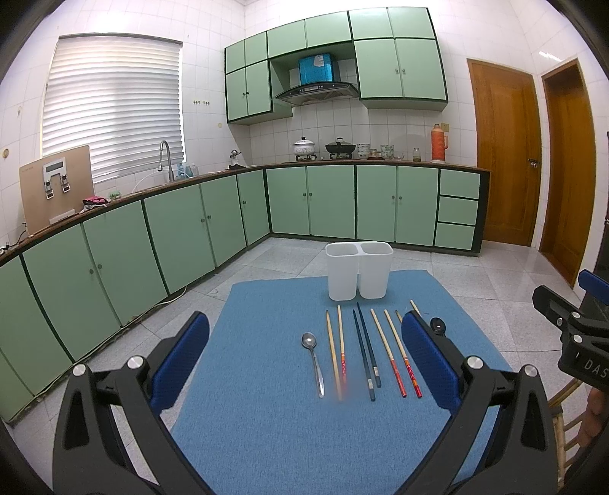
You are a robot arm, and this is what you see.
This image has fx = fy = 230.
- depth of the point at (408,166)
I need it in feet. Roughly is fine.
- 6 ft
- depth of the point at (348,212)
I need it in feet. Roughly is fine.
- 7 ft
- depth of the point at (168,168)
I need it in feet. Roughly is fine.
- 6 ft
- depth of the point at (141,168)
I need it in feet. Roughly is fine.
- 5 ft
